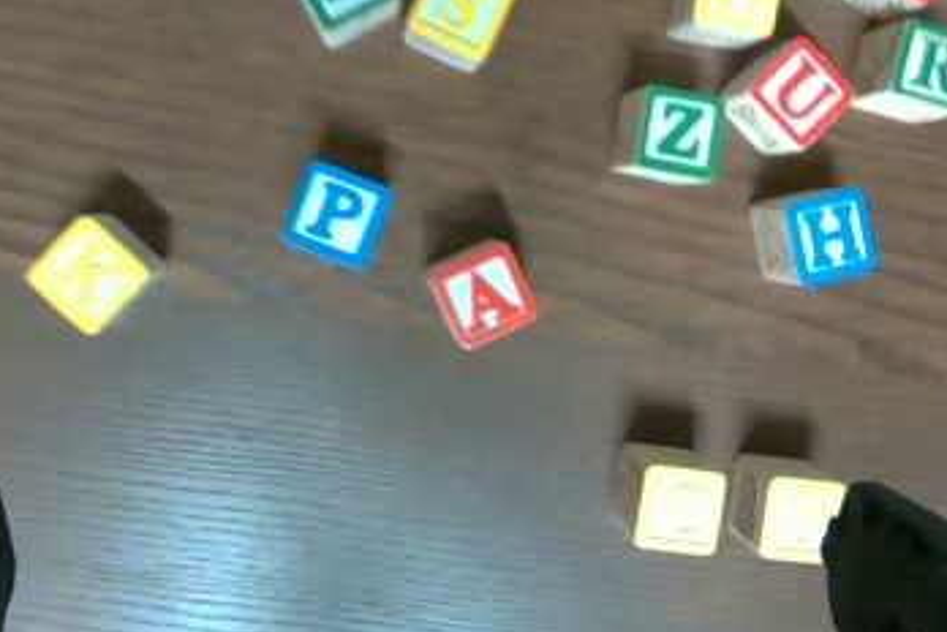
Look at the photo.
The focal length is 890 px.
To approach the block at x=93, y=273 from its side facing toward the gripper, should you come in from the right or left, in the camera's view? right
Pulling the block at x=93, y=273 to centre it in the picture: is the leading edge its right or left side? right
